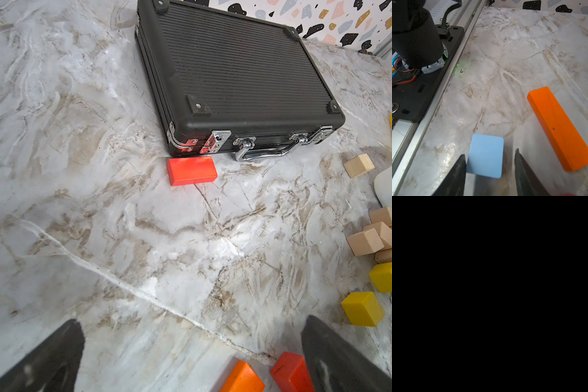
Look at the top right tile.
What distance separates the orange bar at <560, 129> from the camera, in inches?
The orange bar at <560, 129> sits about 4.8 in away.
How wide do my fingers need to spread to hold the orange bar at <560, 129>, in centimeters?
Close to 3.1 cm.
